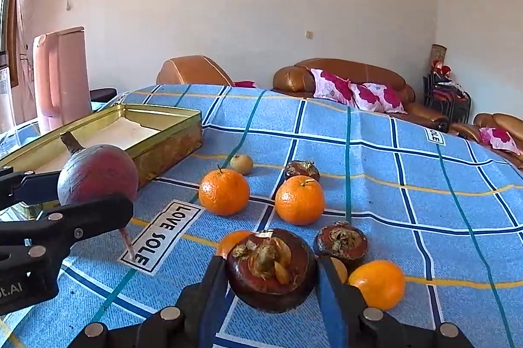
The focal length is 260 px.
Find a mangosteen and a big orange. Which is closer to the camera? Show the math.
Mangosteen: pixel (271, 266), depth ~ 10.5 cm
Big orange: pixel (379, 280), depth ~ 15.4 cm
Comparison: 10.5 < 15.4
Closer: mangosteen
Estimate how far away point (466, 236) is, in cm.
23.0
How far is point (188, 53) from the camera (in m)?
2.183
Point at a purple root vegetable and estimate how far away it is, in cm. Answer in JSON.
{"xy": [98, 172], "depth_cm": 11.6}
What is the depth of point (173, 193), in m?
0.269
